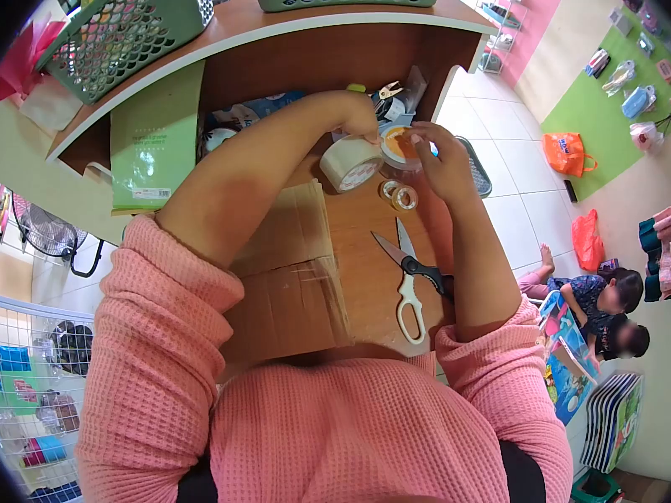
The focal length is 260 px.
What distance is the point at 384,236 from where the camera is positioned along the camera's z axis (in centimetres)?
41.2

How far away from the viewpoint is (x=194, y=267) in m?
0.163

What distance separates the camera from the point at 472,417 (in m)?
0.192

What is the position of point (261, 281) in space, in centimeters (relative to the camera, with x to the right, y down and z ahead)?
(-8.9, 3.5, 30.3)

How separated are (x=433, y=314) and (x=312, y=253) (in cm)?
21.4

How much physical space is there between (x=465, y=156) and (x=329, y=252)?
23.3 cm

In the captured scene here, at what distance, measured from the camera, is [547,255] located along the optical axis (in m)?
1.028

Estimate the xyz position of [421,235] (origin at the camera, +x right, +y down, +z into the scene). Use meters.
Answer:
(0.142, -0.027, 0.408)

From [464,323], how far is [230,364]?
32.0 cm

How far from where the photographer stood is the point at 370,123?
301 millimetres

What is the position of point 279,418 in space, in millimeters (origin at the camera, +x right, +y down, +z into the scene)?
(-52, 150, 194)

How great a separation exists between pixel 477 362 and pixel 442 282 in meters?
0.142

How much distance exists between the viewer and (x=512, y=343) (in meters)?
0.259

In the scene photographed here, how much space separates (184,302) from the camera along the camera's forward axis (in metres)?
0.158

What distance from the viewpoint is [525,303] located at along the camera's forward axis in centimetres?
27.7

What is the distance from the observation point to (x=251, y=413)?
19.4 cm
